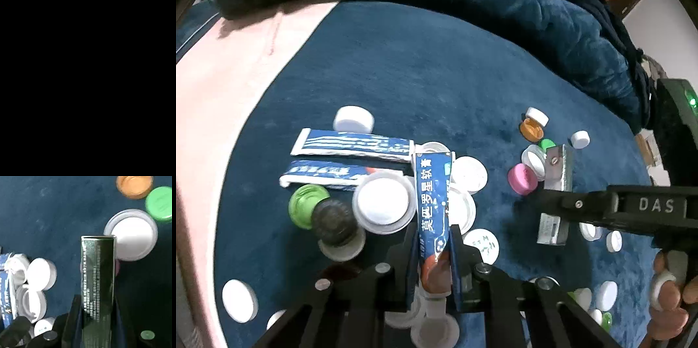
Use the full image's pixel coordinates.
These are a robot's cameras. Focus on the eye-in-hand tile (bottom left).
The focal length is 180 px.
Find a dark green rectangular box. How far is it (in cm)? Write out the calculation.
Position in the image: (97, 294)
Opposite edges: (81, 297), (113, 297)
Apparent span = 113 - 81 = 32 px
Real span: about 2.0 cm
Depth = focal length * real span / apparent span = 180 * 2.0 / 32 = 11.2 cm
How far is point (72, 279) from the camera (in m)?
0.15
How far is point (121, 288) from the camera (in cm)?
13.5
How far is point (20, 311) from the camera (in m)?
0.16
